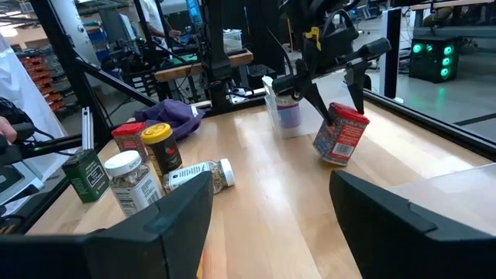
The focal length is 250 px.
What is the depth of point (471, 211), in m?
0.289
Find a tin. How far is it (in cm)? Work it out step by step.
Pixel: (340, 134)
Edge pixels: (324, 159), (352, 107)
Size in the image = √((352 - 324)² + (159 - 107)²) = 59 px
Actual size ≈ 9.5 cm
Distance from the camera = focal length · actual size / size in the image = 250 · 9.5 / 59 = 40.3 cm
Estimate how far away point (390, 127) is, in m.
0.496
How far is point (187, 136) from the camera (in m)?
0.648
